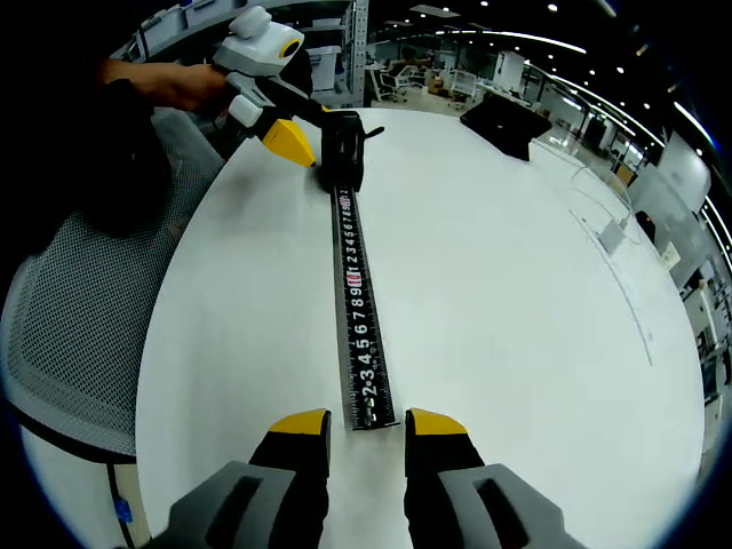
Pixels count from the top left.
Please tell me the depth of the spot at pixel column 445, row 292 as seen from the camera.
7 in
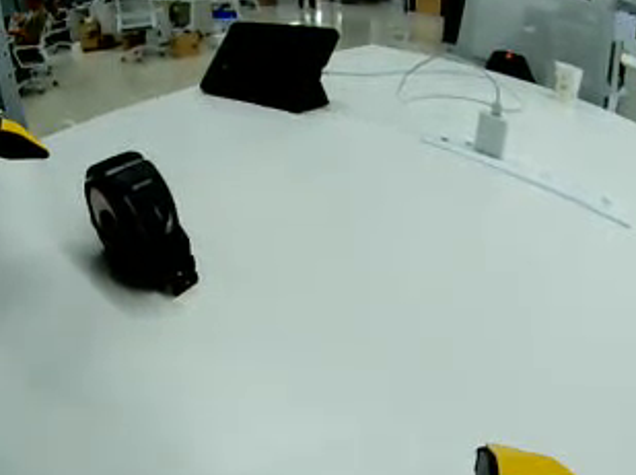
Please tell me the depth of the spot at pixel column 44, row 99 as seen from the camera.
116 in
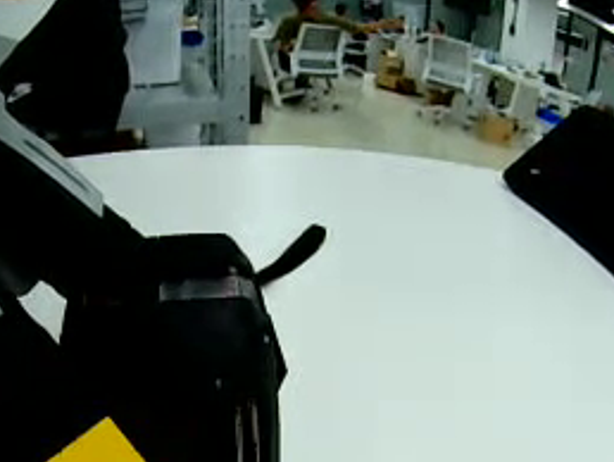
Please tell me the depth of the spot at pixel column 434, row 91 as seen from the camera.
184 in
